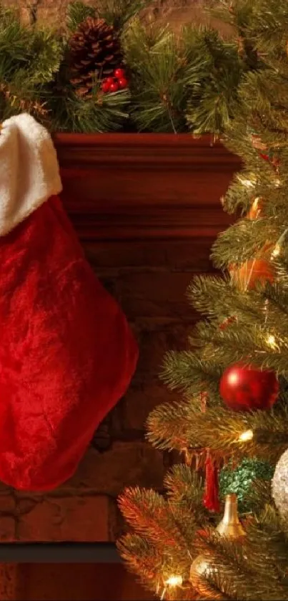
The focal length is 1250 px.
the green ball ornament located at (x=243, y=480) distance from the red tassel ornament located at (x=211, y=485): 4 cm
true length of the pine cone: 10 cm
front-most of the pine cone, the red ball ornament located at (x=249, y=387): the red ball ornament
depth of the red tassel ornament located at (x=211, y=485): 143 cm
